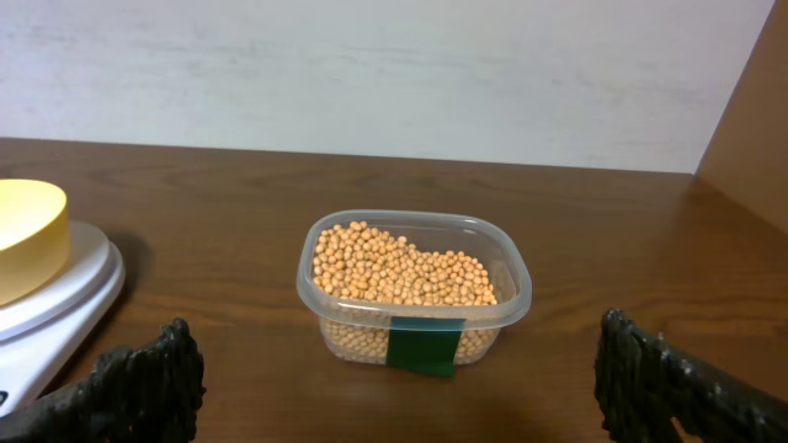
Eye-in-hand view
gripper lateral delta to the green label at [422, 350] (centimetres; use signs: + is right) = 2.1
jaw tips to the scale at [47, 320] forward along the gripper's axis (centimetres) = 14.2
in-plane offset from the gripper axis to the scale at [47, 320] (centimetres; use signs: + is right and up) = -23.3, -10.3
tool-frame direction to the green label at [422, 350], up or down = down
